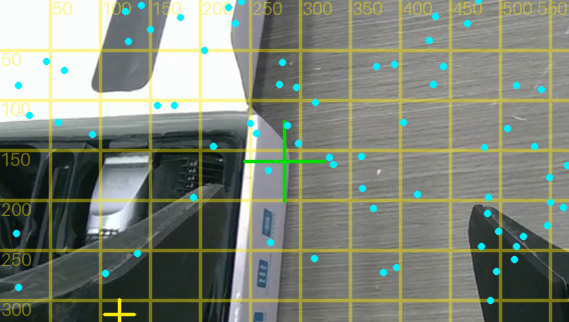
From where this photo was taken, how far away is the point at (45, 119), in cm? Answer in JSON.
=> {"answer_cm": 35.1}
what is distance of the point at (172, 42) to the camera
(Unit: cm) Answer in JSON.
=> {"answer_cm": 34.2}
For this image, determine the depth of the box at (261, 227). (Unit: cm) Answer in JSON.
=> {"answer_cm": 29.7}
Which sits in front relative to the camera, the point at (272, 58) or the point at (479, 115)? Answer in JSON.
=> {"answer": "point at (479, 115)"}
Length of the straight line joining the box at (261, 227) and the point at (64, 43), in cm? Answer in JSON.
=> {"answer_cm": 20.0}
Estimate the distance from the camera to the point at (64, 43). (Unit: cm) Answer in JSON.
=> {"answer_cm": 37.5}
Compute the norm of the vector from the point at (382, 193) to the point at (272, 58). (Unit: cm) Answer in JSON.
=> {"answer_cm": 13.5}
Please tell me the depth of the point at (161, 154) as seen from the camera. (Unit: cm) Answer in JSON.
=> {"answer_cm": 32.9}
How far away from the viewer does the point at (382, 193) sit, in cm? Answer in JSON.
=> {"answer_cm": 32.0}
